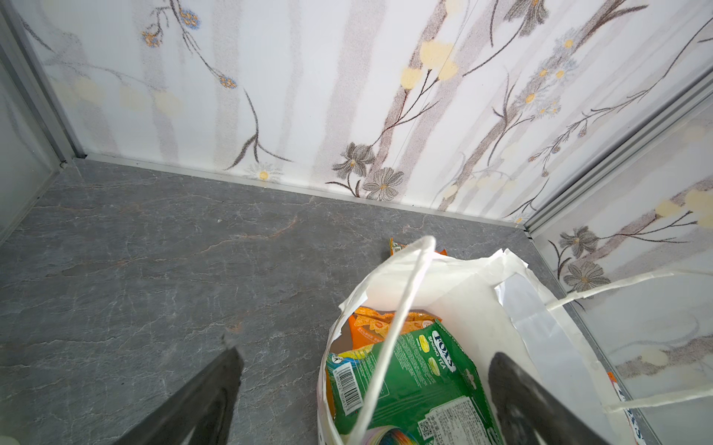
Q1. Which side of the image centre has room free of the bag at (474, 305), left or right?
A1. left

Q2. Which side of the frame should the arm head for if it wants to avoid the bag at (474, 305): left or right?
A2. left

